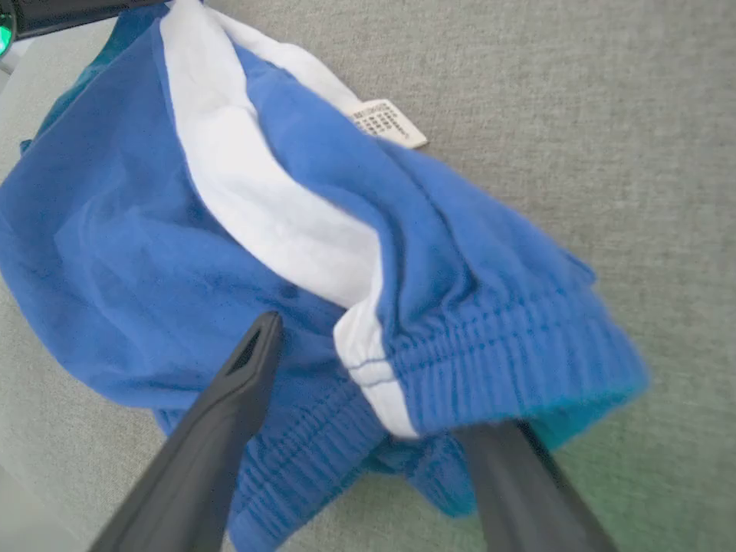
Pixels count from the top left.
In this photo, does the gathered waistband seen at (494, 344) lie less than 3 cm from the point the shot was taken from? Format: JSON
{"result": false}
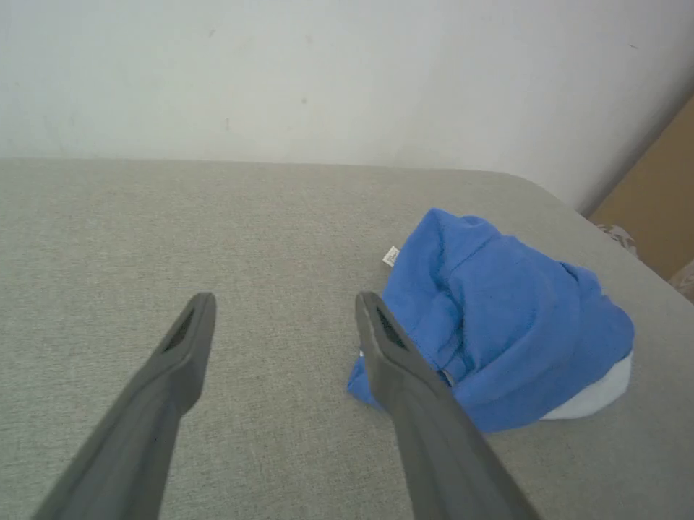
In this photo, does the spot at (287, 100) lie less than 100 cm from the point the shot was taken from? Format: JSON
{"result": true}
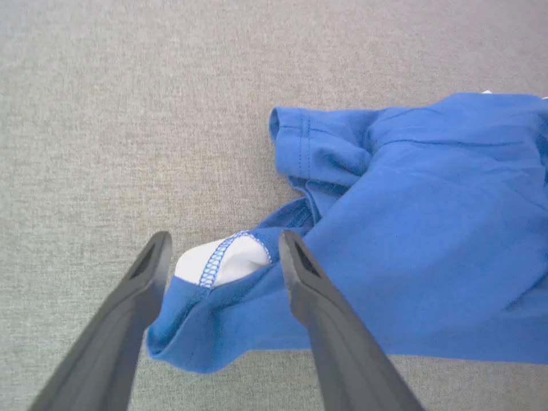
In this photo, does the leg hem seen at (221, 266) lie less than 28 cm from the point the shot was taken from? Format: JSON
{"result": true}
